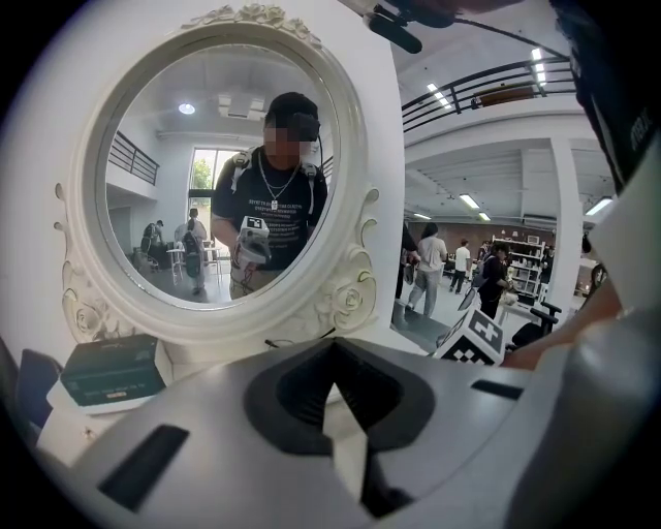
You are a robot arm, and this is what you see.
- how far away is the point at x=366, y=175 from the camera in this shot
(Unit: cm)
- The camera sees the point at x=366, y=175 at a depth of 28.5cm.
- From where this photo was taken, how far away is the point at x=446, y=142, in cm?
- In camera coordinates, the point at x=446, y=142 has a depth of 162.6cm.
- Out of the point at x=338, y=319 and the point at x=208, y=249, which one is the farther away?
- In terms of distance to the camera, between the point at x=338, y=319 and the point at x=208, y=249 the larger belongs to the point at x=338, y=319.
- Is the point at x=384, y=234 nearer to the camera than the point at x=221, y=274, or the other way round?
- In this photo, of the point at x=221, y=274 and the point at x=384, y=234, the one closer to the camera is the point at x=221, y=274.
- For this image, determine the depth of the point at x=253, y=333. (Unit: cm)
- The image puts the point at x=253, y=333 at a depth of 23.1cm.
